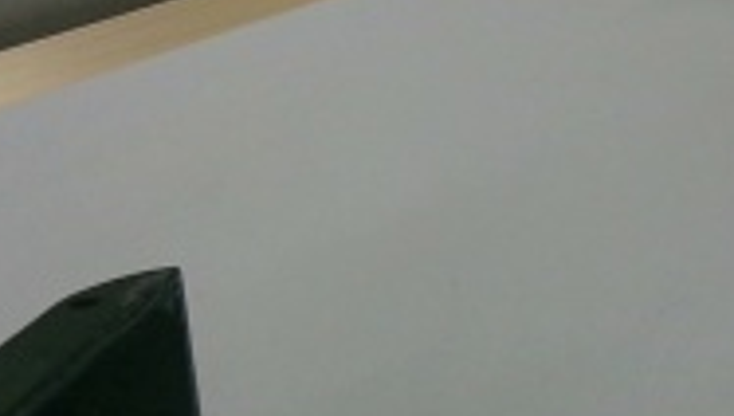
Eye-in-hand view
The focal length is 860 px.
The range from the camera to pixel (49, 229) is 32.3 cm.
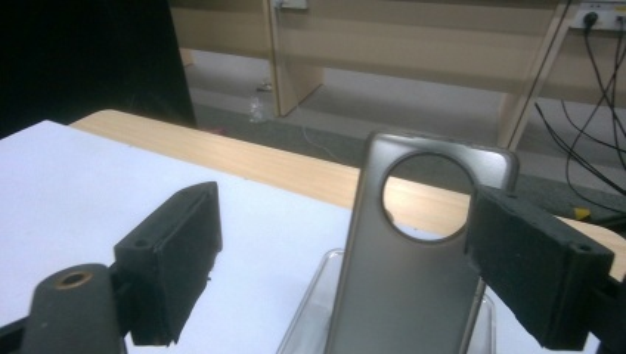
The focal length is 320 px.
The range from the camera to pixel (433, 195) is 36.5 cm.
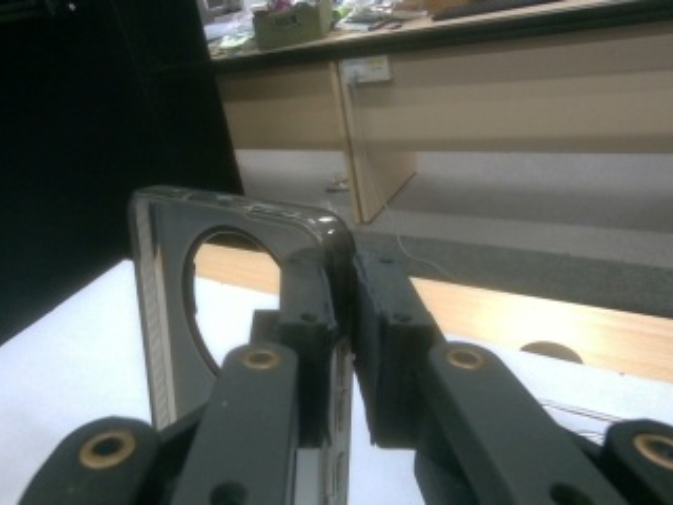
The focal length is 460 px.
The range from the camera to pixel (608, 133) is 145.3 cm.
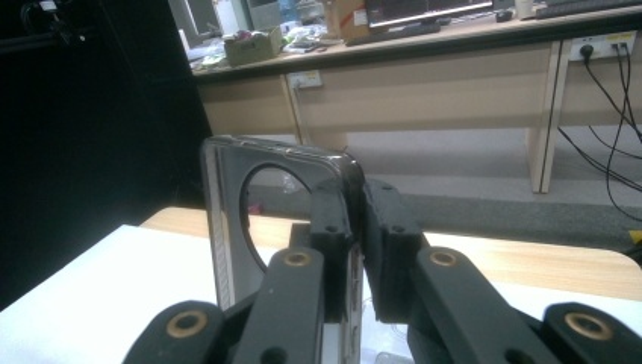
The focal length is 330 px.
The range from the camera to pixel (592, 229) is 128.7 cm.
